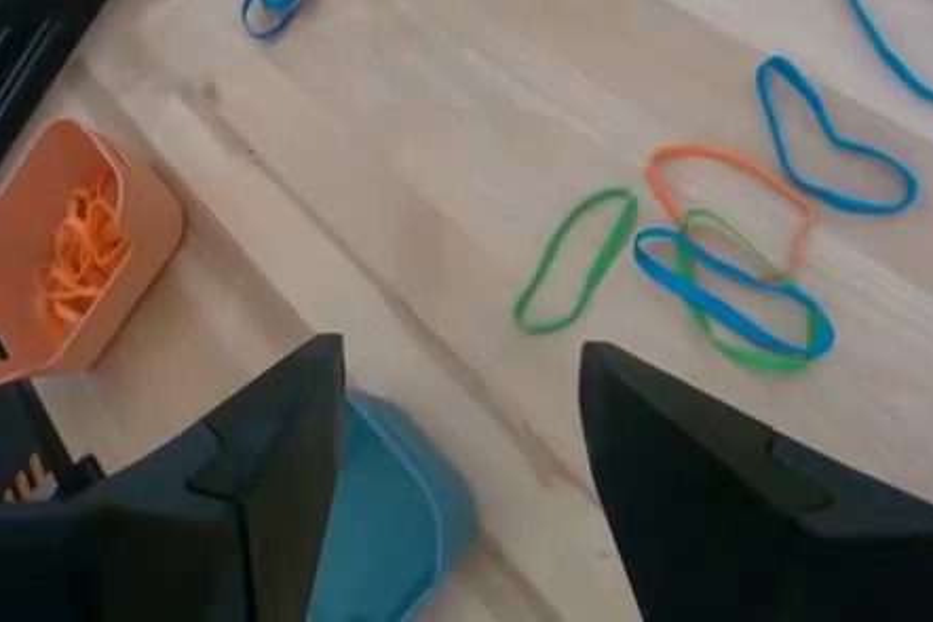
Which way, right or left, should the orange basket near 17,346 be pushed, as seen from the camera, to bring it to the middle of the picture?
Right.

Which side of the image, right or left, is nearer to the orange basket near 17,346?
Left.

